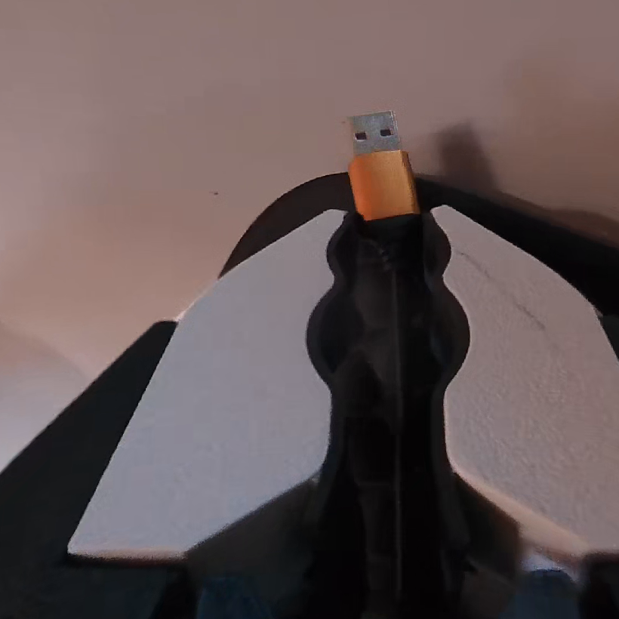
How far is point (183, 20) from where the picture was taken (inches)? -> approx. 8.6 inches
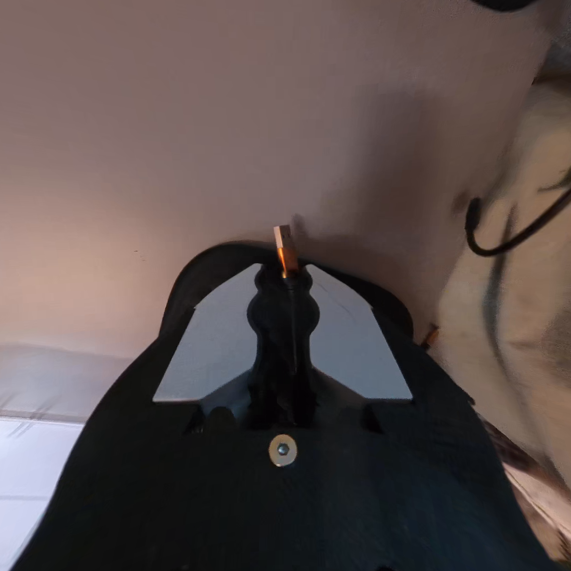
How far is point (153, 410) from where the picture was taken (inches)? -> approx. 2.4 inches
